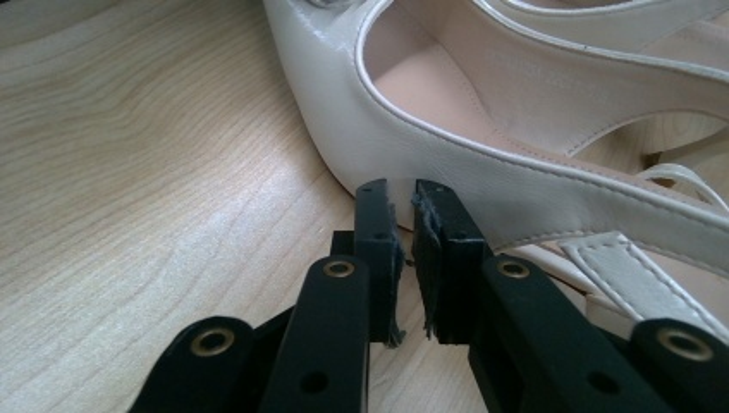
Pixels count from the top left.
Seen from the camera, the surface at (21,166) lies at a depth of 10.4 centimeters.
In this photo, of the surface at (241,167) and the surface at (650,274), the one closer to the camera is the surface at (650,274).
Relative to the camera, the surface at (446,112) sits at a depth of 15.1 centimeters.
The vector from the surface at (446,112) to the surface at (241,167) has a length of 8.2 centimeters.
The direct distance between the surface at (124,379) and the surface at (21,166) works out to 6.6 centimeters.
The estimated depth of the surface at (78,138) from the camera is 11.1 centimeters.
